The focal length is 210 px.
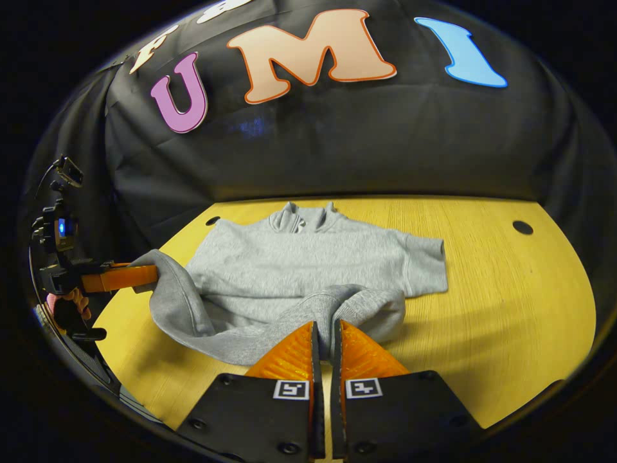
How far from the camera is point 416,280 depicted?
24.0 cm

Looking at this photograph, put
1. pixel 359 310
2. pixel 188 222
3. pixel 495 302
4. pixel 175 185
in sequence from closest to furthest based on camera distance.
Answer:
pixel 359 310, pixel 495 302, pixel 175 185, pixel 188 222

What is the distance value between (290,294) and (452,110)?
21.04 inches

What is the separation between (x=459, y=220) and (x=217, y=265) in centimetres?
47.6

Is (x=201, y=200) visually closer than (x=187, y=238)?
No

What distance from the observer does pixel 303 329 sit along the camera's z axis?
119mm

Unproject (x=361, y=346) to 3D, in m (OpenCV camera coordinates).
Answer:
(0.028, 0.072, 0.094)

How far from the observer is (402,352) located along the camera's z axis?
175mm

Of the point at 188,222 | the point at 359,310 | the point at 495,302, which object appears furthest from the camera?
the point at 188,222

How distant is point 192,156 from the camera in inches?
22.74

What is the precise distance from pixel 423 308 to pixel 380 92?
0.482 m

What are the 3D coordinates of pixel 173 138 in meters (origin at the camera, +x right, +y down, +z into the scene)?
(-0.461, -0.352, 0.514)

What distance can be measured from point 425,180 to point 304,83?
395mm

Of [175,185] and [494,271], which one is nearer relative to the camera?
[494,271]

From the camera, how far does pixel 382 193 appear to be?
0.508 meters

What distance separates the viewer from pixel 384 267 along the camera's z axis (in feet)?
0.835

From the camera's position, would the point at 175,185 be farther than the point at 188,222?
No

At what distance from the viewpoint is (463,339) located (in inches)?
6.17

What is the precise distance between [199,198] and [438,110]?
80.7 cm

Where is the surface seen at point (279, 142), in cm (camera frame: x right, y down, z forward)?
(-7.8, -26.0, 48.6)

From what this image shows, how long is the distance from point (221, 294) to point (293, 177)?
389mm

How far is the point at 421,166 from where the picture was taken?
1.363 feet

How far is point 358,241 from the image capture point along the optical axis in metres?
0.316
